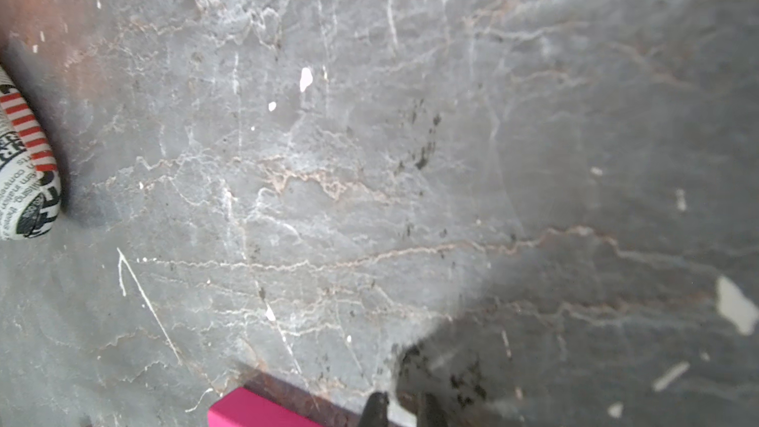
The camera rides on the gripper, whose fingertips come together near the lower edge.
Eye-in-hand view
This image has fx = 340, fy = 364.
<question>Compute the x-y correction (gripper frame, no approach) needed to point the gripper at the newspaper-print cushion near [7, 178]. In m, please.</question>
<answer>It's 0.213 m left and 0.024 m up.</answer>
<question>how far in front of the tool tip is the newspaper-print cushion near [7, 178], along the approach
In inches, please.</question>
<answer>Still 4.1 in.</answer>
